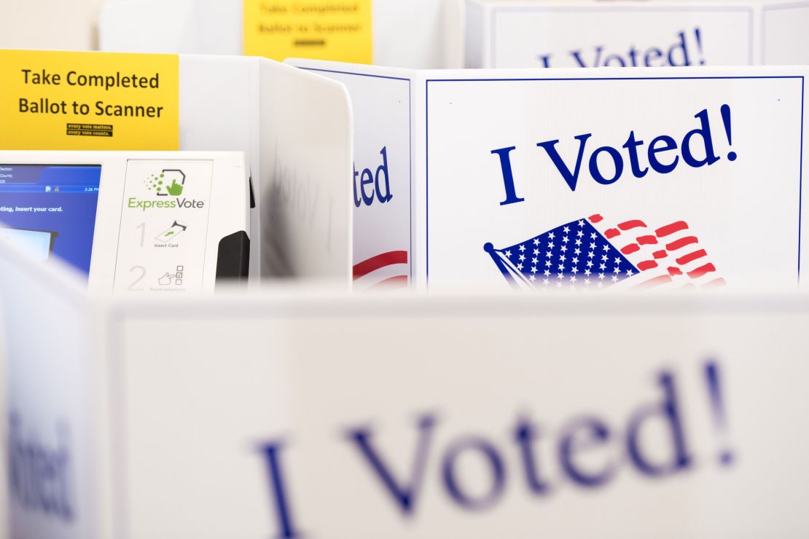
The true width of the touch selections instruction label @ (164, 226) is 11 cm.
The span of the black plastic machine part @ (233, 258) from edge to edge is 4 cm.
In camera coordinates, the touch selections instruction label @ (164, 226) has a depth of 159 cm.
